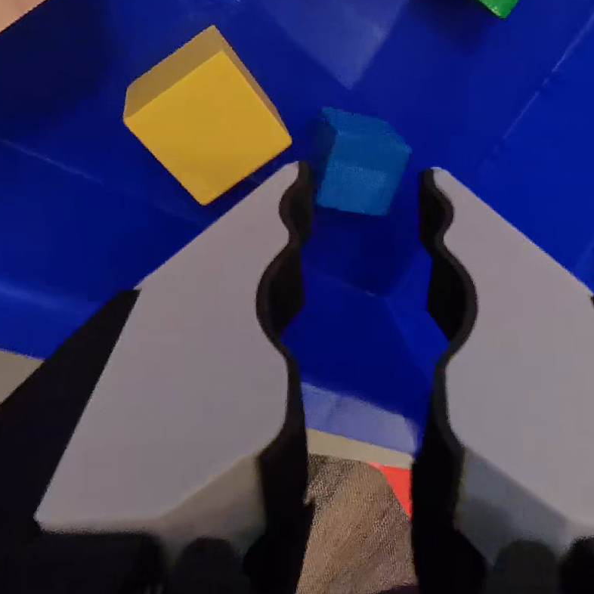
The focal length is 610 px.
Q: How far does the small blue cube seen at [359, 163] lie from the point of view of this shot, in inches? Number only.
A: 5.6
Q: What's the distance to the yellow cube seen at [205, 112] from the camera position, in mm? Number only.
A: 127
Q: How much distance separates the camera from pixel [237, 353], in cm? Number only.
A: 8.6
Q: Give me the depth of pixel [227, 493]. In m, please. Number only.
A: 0.071
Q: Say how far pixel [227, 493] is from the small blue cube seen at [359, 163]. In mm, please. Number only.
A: 91
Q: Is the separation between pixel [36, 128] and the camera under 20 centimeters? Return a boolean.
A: True
